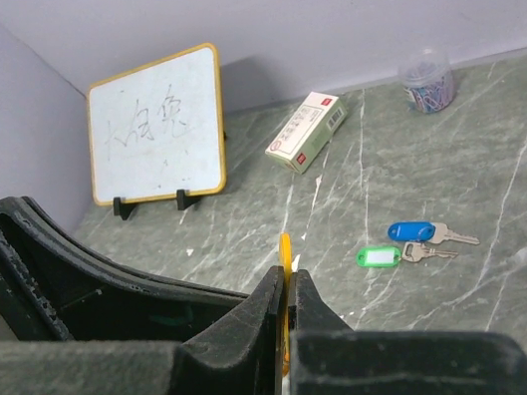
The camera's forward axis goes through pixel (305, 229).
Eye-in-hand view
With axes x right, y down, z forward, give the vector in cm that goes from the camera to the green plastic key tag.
[7.2, 2.8, 41.0]
